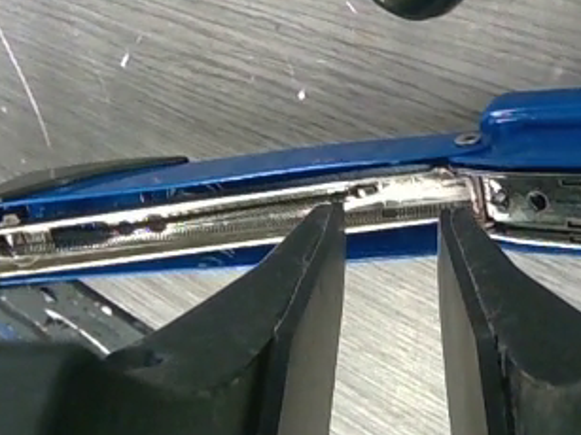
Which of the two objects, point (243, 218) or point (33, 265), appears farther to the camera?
point (33, 265)

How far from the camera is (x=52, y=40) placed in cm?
28.5

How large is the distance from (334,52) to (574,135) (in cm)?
7.7

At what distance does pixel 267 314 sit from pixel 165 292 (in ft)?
0.704

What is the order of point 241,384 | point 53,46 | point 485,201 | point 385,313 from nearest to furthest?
point 241,384 < point 485,201 < point 385,313 < point 53,46

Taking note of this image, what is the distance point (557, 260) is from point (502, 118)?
0.145ft

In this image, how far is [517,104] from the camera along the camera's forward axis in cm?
15.3

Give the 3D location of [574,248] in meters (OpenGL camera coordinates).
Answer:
(0.054, -0.006, -0.137)

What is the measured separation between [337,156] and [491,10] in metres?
0.049

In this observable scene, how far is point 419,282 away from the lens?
0.695 ft

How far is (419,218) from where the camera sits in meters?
0.160

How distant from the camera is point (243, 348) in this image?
81 millimetres

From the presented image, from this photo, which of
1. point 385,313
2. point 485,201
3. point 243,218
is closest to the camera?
point 485,201

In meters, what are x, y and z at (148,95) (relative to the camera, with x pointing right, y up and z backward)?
(-0.048, 0.042, -0.260)

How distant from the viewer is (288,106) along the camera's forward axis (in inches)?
8.58

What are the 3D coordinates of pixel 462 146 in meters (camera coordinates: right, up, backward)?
(0.036, 0.015, -0.153)

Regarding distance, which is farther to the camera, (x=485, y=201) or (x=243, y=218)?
(x=243, y=218)

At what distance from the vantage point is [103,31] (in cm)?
26.2

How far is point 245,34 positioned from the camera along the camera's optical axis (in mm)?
217

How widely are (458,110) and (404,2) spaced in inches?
1.56

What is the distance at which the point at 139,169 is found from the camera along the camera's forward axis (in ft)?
0.685

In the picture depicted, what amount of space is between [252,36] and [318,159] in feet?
0.208

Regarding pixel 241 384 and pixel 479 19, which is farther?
pixel 479 19
